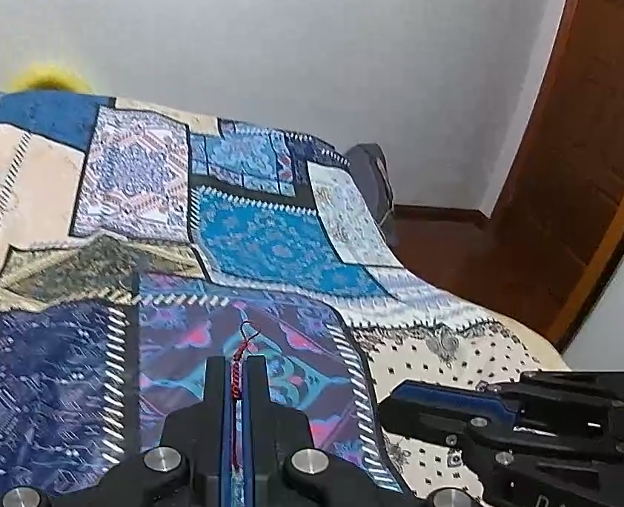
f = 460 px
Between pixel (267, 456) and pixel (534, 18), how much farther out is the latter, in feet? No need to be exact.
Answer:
About 6 ft.
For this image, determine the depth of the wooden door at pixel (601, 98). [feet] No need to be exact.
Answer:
About 5 ft.
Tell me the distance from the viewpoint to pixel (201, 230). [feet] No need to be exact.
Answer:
About 2 ft.
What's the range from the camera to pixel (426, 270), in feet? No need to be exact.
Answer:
About 6 ft.
